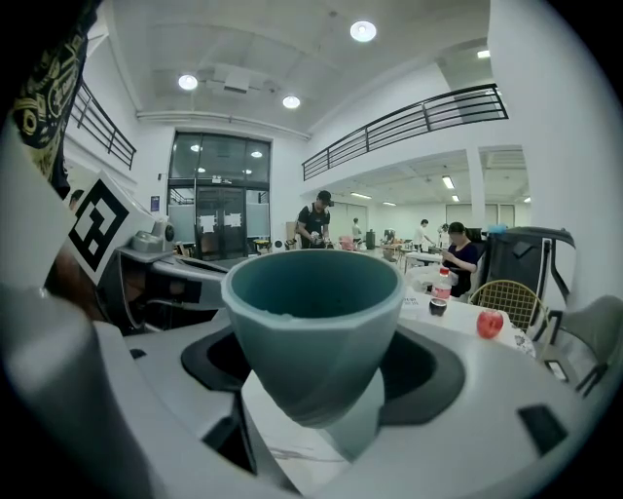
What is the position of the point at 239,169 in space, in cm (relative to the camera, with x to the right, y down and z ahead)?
(-275.9, -277.7, 463.5)

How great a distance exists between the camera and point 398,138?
254.7cm

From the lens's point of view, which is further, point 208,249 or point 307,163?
point 307,163

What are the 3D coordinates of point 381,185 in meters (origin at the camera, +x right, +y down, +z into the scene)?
(2.142, -1.982, 4.434)

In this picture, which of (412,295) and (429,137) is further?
(429,137)

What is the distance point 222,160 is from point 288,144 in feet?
8.661

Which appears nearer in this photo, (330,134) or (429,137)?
(429,137)

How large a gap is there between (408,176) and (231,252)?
6067mm

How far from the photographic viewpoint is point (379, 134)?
9.515ft

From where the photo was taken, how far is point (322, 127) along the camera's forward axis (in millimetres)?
4678

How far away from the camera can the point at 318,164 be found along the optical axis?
193.72 inches

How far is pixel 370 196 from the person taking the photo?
18.673 ft

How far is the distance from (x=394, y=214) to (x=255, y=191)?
5.993m

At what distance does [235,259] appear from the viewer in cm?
463.0

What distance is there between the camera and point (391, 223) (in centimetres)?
636.4

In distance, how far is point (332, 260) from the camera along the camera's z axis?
0.108 metres

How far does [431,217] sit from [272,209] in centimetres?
619.8
